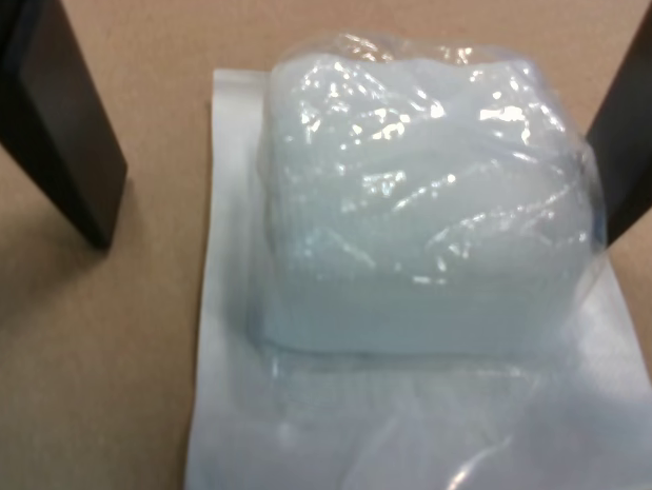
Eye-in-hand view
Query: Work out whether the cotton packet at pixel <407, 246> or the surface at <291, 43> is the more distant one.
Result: The surface at <291, 43>.
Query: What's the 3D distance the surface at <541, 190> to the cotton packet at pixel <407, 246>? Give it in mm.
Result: 22 millimeters.
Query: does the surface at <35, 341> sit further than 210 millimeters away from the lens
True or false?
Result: False.
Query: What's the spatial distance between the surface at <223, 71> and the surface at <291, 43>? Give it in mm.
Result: 20 millimeters.
